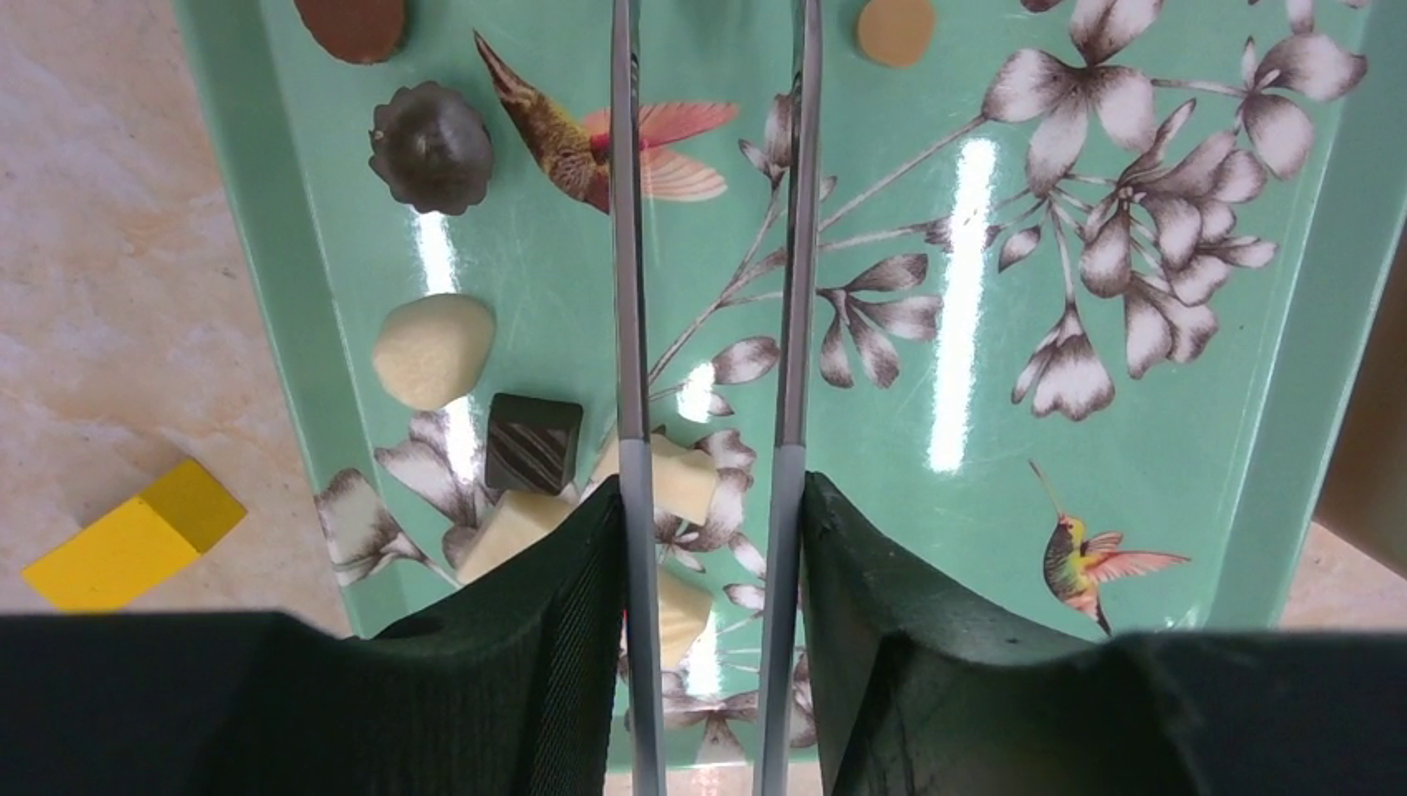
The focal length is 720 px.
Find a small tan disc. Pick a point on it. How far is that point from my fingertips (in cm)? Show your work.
Where the fingertips would meet: pixel (715, 491), depth ≈ 14.9 cm
Small tan disc: pixel (881, 37), depth ≈ 17.8 cm
Ahead = object depth - fingertip depth = 17.8 - 14.9 = 2.9 cm
Right of the fingertips ≈ 4.2 cm
Down from the fingertips ≈ -10.9 cm
Straight-line distance = √(ahead² + right² + down²) = √(2.9² + 4.2² + (-10.9)²) = 12.0 cm
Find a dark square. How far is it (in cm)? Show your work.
Location: (535, 423)
Edge pixels: (525, 489), (537, 398)
Size in pixels = √((537 - 525)² + (489 - 398)²) = 92 px
True size ≈ 2.7 cm
Depth = focal length · true size / size in pixels = 720 · 2.7 / 92 = 21.1 cm
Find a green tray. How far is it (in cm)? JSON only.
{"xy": [1105, 372], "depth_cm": 22.0}
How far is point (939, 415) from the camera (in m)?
0.224
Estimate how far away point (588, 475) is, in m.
0.227
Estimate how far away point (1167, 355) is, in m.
0.219
